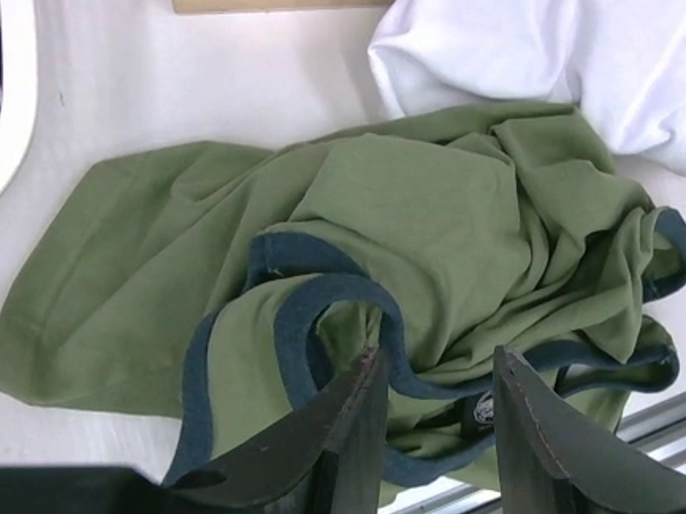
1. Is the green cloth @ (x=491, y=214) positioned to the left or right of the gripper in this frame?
right
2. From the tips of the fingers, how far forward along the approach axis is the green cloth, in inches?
6 in
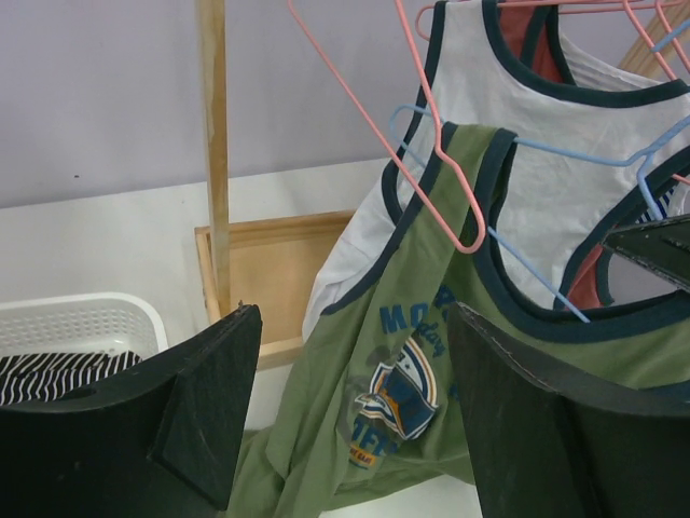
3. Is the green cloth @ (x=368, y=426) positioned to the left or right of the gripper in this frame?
right
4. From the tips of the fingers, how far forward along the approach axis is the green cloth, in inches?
3 in
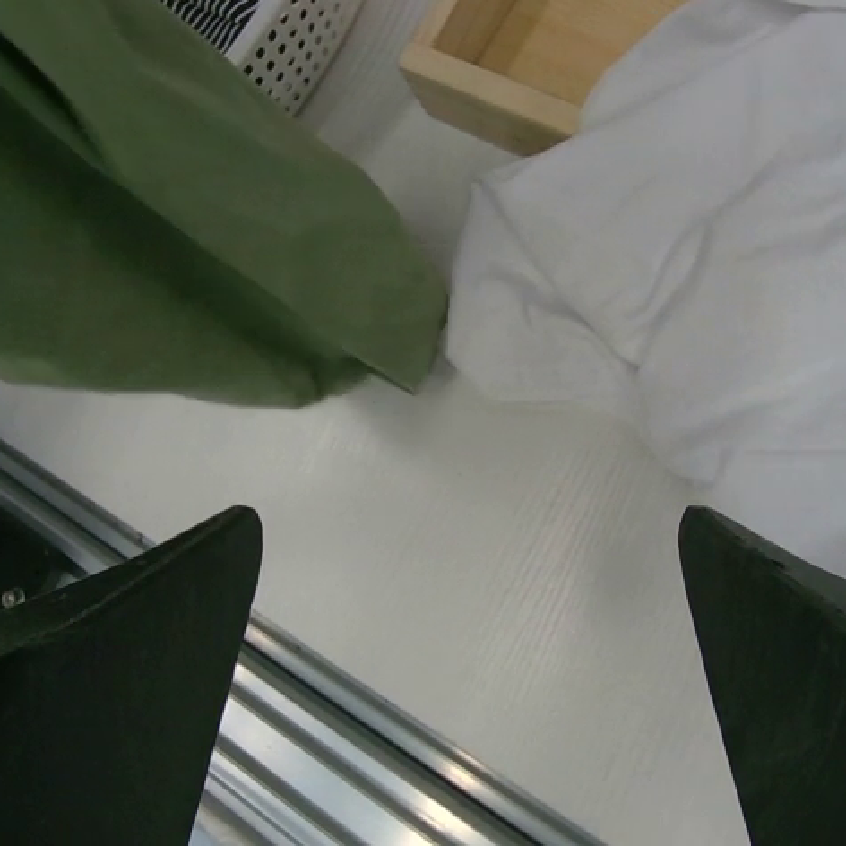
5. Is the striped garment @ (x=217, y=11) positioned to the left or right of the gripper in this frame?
left
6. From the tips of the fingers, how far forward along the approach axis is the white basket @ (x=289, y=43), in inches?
13 in
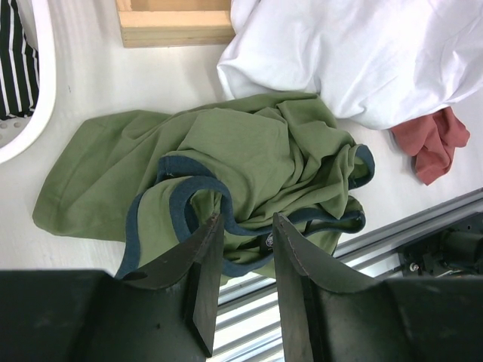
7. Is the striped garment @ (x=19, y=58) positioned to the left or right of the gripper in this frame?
left
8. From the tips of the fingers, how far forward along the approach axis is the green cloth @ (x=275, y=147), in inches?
6 in
